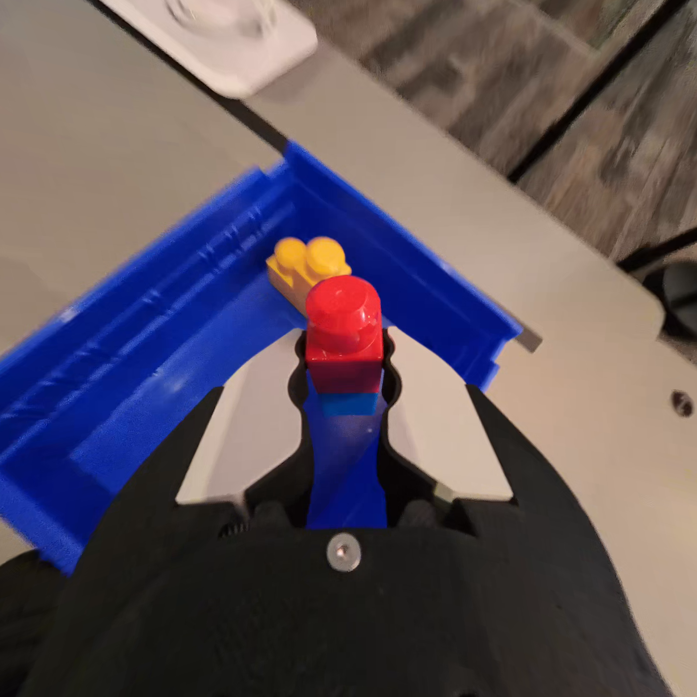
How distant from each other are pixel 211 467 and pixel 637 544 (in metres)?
0.457

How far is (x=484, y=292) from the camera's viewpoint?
33.0 cm

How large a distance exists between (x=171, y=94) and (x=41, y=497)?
1.287 feet

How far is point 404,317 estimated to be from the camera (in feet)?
0.894

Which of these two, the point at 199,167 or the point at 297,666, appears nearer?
the point at 297,666

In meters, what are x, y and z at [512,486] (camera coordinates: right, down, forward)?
(0.036, 0.031, 0.065)

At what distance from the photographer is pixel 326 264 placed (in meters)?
0.193

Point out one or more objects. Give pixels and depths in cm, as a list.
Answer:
- red plastic block (343, 335): 10.4 cm
- blue plastic bin (158, 301): 19.8 cm

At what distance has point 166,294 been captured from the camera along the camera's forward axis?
0.201 metres

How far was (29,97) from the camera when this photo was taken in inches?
11.28

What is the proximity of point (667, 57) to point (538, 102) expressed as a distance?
1.248 m

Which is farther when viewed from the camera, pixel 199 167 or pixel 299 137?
pixel 299 137

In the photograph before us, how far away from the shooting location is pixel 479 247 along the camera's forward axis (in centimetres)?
34.3

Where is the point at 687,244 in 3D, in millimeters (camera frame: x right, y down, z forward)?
(589, -180, 507)

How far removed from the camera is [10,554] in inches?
8.10

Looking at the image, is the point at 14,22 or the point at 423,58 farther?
the point at 423,58

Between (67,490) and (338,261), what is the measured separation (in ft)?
0.792

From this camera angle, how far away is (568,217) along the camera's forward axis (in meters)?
1.364
